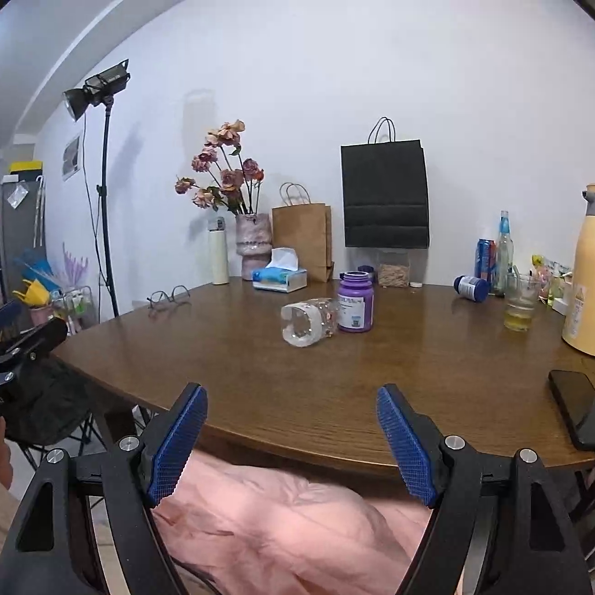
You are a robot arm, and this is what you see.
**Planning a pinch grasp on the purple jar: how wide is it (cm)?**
6.1 cm

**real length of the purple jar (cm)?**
10.6 cm

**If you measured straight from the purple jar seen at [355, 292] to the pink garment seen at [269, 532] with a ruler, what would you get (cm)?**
38.4 cm

